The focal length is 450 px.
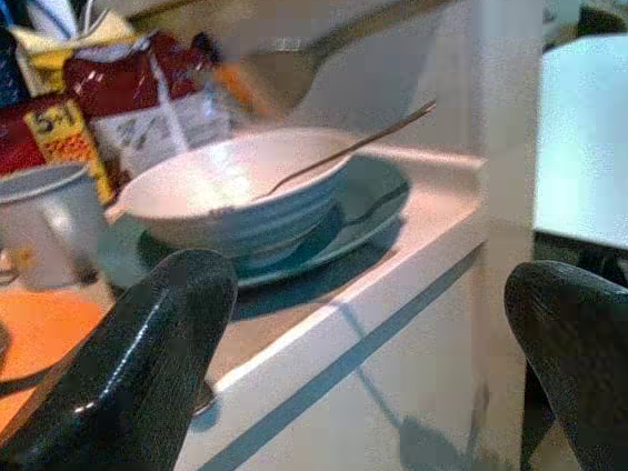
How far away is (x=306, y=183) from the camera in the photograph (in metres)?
0.243

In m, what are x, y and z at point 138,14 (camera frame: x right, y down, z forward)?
(-0.233, -0.293, 0.603)

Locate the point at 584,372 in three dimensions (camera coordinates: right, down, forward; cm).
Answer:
(4.5, 2.3, 7.3)

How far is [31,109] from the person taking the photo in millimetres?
450

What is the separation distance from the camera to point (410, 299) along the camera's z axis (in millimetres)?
306

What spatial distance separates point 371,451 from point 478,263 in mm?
176

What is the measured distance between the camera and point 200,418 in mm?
213

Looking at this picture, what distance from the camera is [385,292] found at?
28.6 centimetres

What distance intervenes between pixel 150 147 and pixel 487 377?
43.4cm

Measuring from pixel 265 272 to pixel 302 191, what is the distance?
0.054 m

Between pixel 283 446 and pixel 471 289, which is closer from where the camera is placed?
pixel 283 446

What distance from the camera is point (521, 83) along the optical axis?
338 mm

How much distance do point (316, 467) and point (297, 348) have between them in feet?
0.384

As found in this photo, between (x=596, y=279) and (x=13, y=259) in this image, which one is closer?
(x=596, y=279)

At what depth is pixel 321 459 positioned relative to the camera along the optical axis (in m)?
0.309

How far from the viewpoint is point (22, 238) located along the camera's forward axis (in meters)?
0.325

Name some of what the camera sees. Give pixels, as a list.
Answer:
- spoon (351,149)
